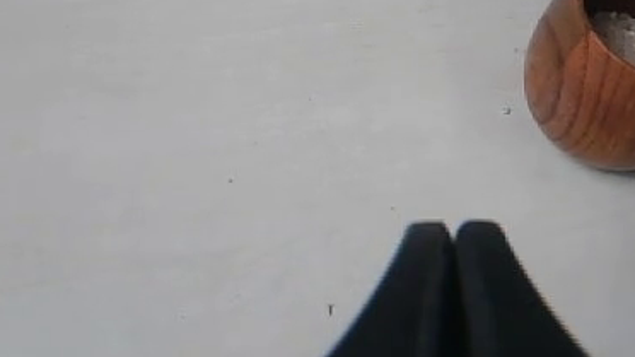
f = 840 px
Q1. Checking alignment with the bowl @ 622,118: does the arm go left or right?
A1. Right.

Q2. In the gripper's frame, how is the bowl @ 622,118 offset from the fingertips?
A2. Right 6.2 cm, down 5.1 cm, forward 17.1 cm.

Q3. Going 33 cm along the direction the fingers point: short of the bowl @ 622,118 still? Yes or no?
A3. No.

